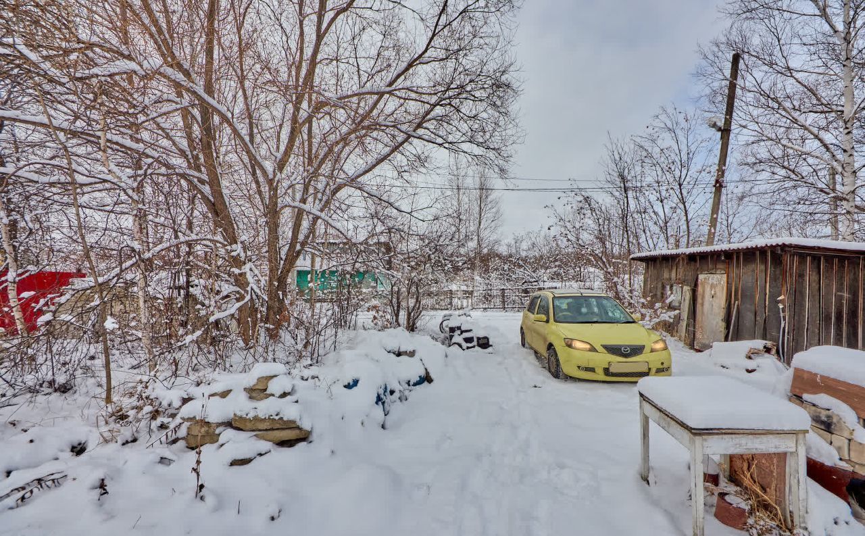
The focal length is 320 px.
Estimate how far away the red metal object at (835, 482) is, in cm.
210.5
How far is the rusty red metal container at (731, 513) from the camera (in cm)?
211.1
